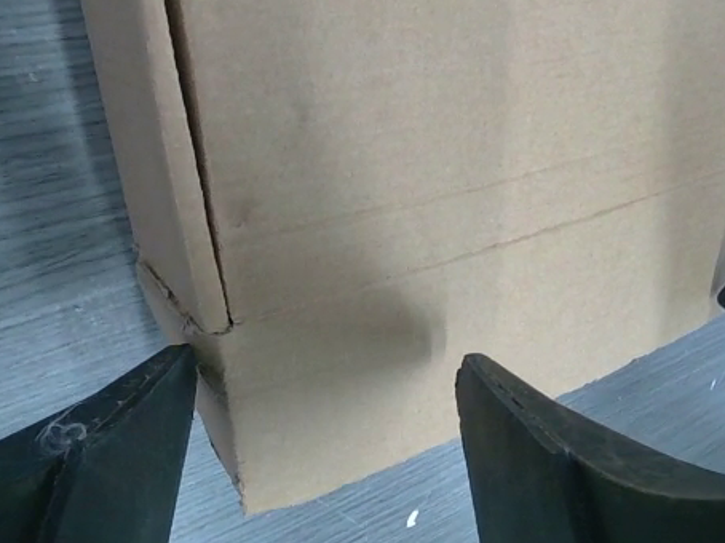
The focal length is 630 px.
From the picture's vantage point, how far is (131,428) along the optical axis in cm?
10.0

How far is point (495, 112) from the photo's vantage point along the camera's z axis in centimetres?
14.2

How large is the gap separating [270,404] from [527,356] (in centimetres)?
7.8

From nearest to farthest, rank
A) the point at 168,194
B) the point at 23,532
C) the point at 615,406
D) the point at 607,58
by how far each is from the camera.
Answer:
the point at 23,532 → the point at 168,194 → the point at 607,58 → the point at 615,406

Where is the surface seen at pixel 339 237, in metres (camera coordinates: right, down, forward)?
(-0.005, -0.007, 0.132)

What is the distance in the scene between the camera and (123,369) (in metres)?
0.18

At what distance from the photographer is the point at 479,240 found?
154 millimetres

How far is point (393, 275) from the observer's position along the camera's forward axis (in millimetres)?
143

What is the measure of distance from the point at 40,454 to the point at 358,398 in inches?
3.26

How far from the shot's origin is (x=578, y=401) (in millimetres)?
323

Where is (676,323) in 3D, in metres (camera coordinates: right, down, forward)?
(0.107, 0.018, 0.217)

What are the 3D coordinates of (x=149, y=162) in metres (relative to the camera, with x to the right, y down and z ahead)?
(-0.043, -0.022, 0.123)

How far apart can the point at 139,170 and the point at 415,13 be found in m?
0.07

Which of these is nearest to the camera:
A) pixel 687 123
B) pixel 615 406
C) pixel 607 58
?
pixel 607 58

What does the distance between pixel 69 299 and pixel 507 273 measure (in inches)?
4.63

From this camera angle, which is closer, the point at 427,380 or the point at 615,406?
the point at 427,380

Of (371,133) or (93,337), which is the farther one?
(93,337)

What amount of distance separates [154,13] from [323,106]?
3.4 centimetres

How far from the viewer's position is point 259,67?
0.11 meters

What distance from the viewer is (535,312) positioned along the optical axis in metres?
0.17

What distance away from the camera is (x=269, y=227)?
123 mm

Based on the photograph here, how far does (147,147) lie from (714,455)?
456mm

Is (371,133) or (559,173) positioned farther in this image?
(559,173)
